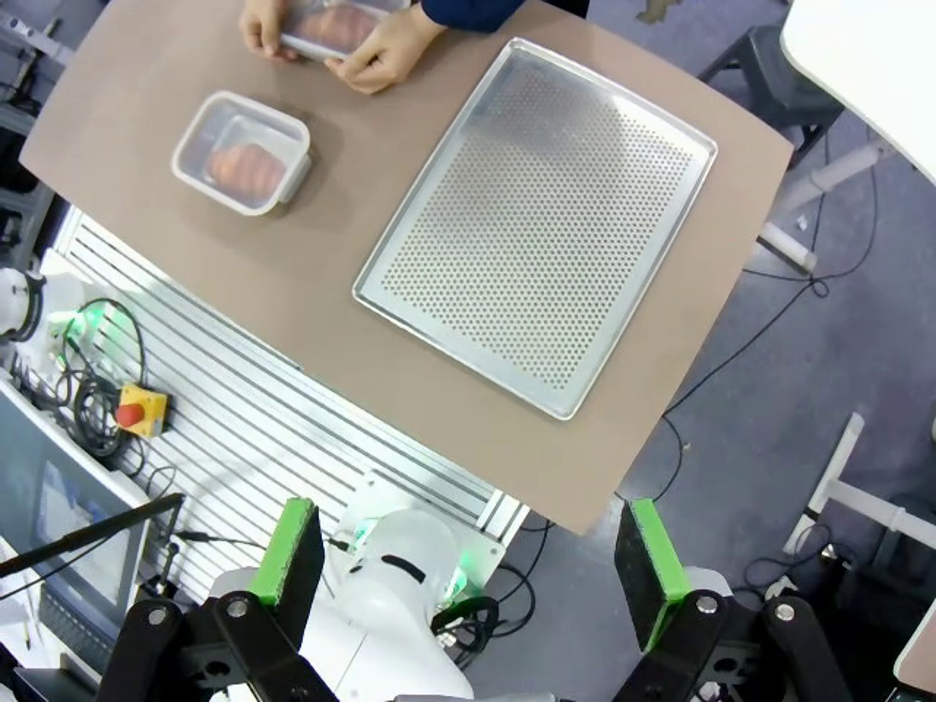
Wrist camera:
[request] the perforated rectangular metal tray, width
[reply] approx. 30.9 cm
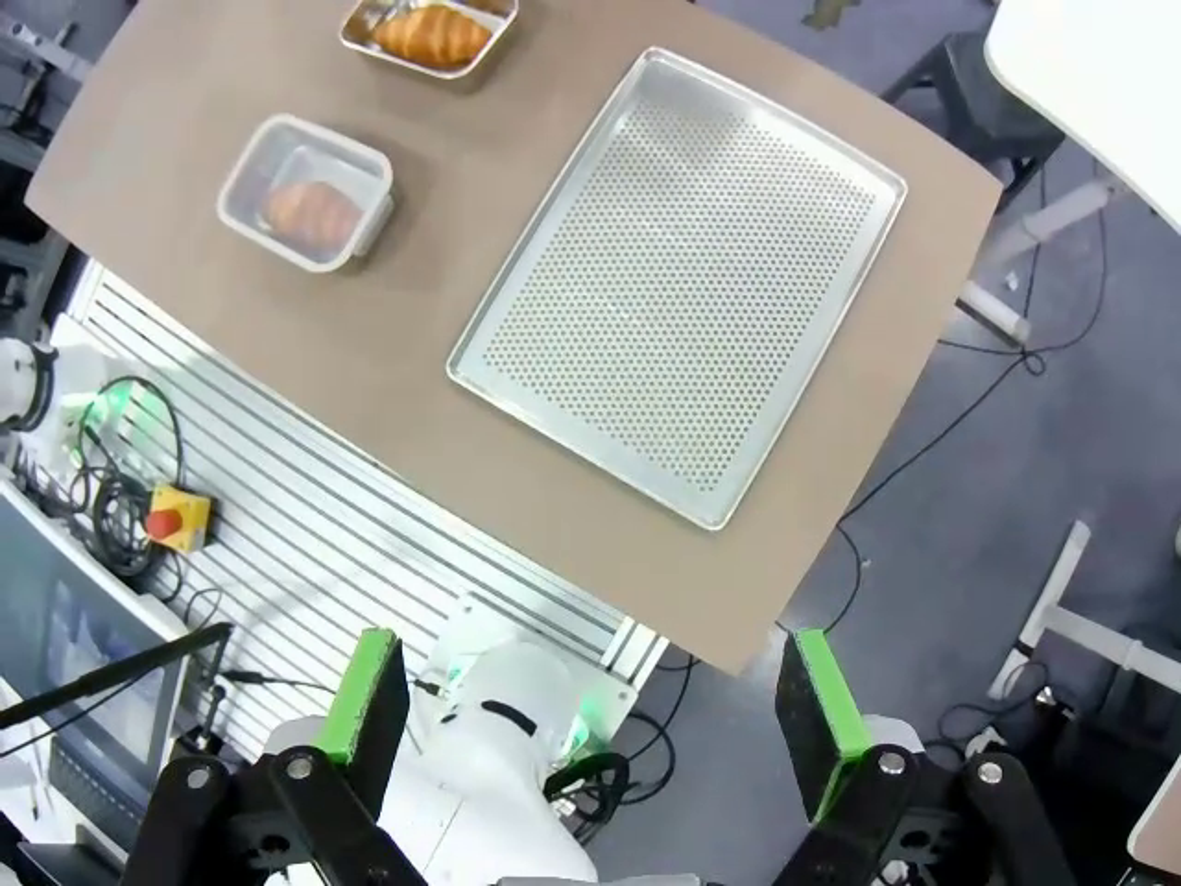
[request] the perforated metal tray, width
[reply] approx. 31.0 cm
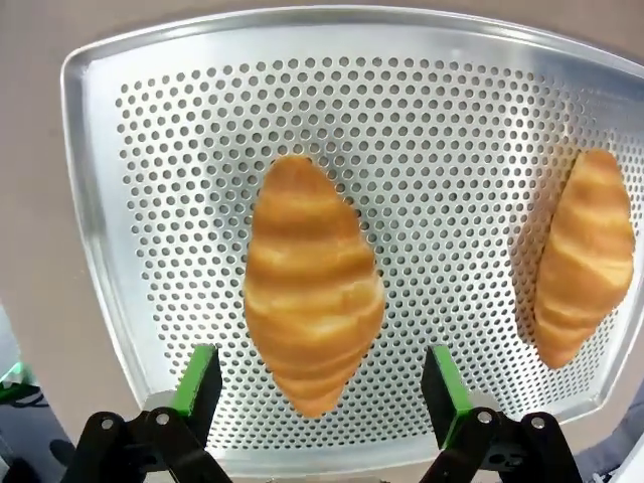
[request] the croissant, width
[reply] approx. 6.5 cm
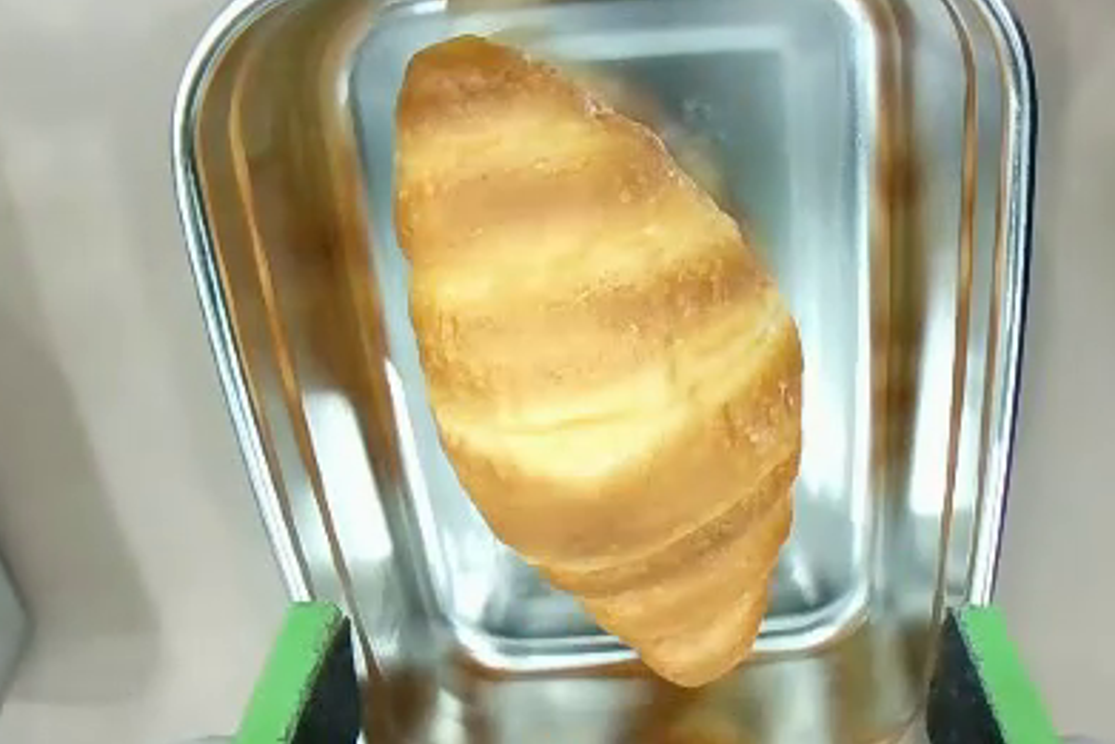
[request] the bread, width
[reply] approx. 6.7 cm
